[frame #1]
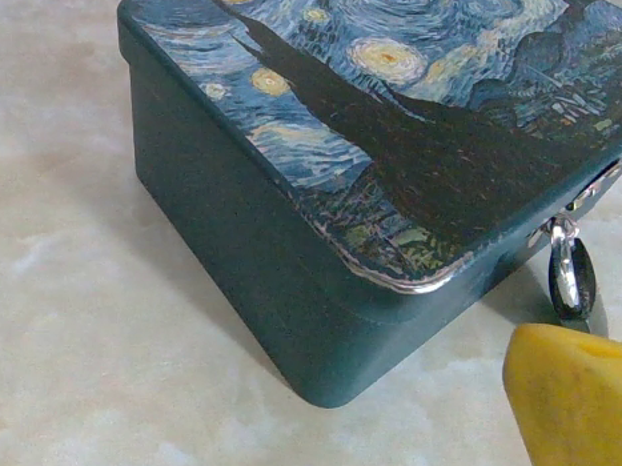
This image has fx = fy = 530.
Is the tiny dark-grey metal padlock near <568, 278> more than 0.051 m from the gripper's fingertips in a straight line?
yes
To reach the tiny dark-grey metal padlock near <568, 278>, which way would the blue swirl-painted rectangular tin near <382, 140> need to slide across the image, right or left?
right
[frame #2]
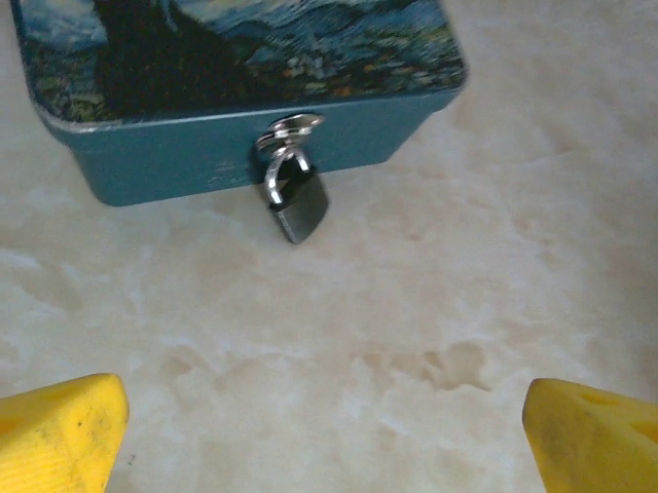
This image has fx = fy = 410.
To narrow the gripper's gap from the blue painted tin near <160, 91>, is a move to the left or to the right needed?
left
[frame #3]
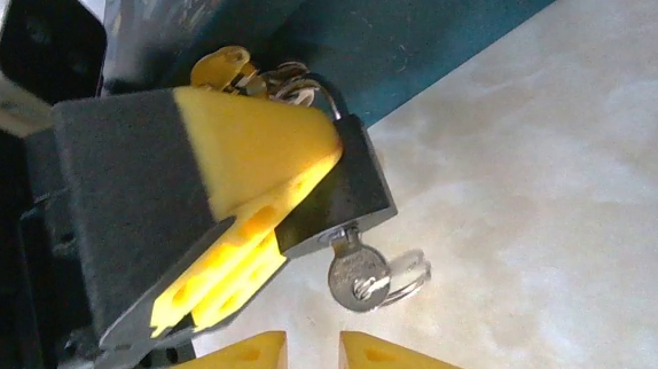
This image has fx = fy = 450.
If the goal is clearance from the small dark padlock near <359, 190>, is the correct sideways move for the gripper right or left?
left
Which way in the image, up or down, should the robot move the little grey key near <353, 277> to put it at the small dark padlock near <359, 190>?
up
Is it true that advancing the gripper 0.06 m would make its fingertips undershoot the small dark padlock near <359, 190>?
no
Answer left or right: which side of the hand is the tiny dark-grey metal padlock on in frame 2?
left
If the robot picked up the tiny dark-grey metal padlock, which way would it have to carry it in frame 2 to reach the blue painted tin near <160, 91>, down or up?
up
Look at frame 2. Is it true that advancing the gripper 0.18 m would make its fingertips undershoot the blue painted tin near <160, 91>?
no
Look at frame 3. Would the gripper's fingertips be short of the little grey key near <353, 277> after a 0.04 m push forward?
no
